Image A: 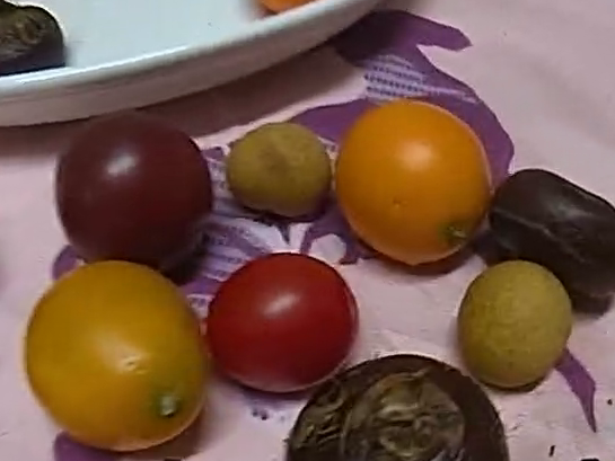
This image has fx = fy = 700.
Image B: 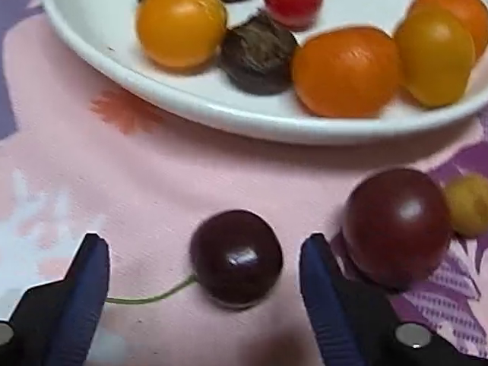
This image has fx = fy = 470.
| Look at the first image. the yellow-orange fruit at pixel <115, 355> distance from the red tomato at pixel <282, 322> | 3.3 cm |
